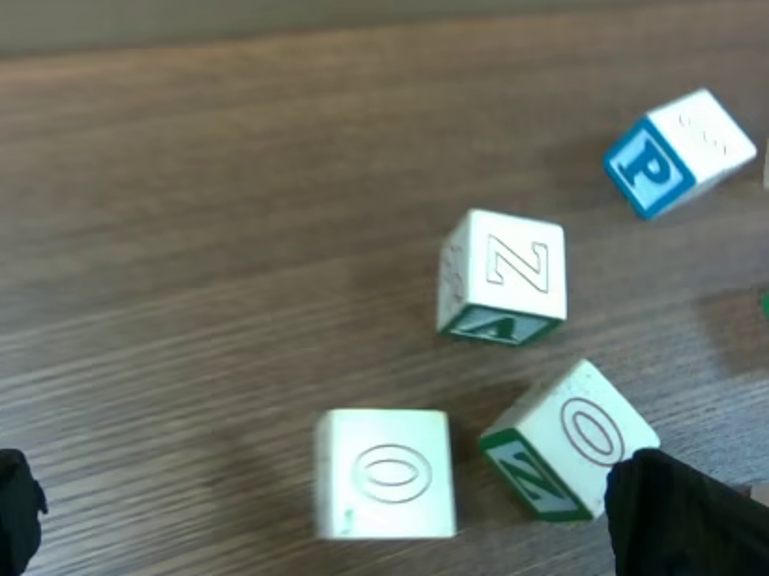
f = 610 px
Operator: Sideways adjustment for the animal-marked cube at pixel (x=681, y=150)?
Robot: Right 118 mm.
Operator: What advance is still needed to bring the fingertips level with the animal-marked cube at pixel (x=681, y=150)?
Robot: Roughly 128 mm.
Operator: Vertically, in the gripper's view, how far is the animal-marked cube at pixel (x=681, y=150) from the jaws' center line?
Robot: Up 18 mm.
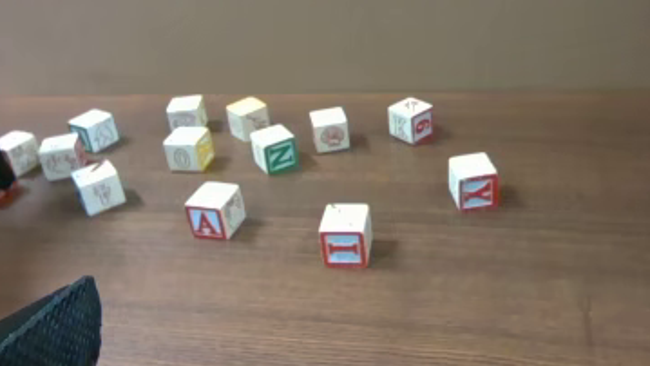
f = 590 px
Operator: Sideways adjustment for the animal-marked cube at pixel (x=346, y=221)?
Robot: Left 26 mm.
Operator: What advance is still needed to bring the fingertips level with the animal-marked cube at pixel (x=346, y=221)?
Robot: Roughly 243 mm.
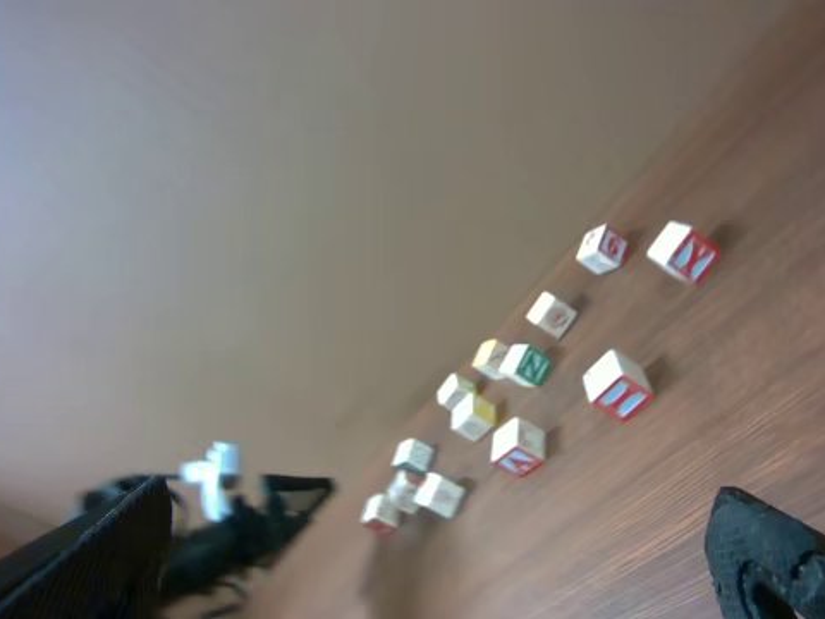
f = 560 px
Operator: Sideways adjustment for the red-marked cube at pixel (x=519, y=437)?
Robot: Right 59 mm.
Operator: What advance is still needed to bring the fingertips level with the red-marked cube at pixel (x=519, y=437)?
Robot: Roughly 276 mm.
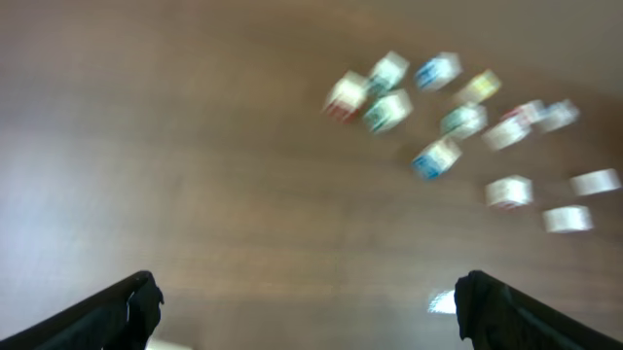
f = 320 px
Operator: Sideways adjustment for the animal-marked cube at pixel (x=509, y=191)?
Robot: Right 245 mm.
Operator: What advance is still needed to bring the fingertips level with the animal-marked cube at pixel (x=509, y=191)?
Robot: Roughly 270 mm.
